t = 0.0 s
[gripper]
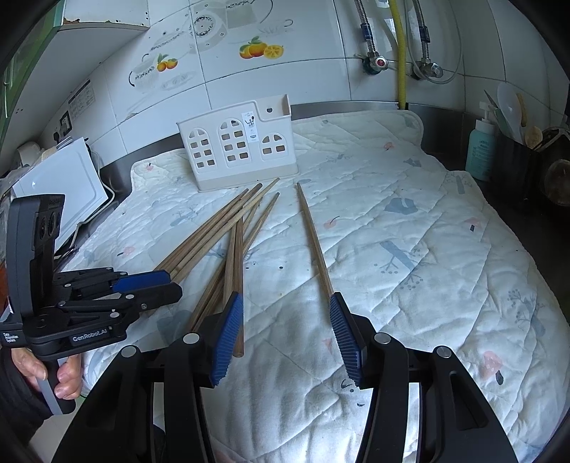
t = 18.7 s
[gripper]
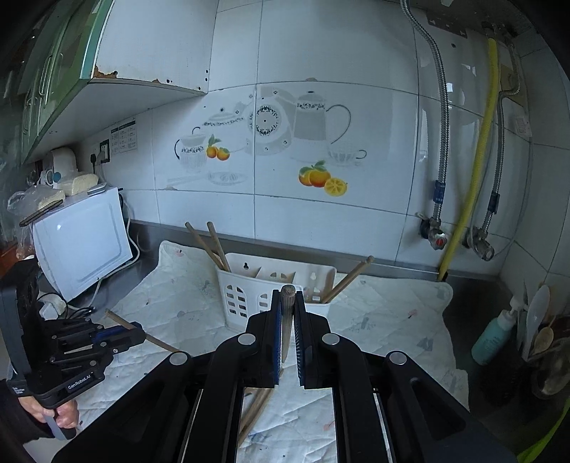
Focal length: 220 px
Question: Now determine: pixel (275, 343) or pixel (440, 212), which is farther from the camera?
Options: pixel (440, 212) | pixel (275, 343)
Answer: pixel (440, 212)

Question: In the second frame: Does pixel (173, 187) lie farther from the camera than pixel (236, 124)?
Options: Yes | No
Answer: Yes

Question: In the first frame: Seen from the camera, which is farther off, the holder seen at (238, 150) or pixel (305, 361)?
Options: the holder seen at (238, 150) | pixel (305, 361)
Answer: the holder seen at (238, 150)

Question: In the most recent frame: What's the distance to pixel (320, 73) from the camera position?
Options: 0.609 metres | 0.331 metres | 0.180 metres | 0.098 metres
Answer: 0.331 metres

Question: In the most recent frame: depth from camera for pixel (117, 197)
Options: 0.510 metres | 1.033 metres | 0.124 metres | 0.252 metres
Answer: 0.510 metres

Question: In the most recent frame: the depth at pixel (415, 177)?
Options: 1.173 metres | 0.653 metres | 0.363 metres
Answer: 0.363 metres

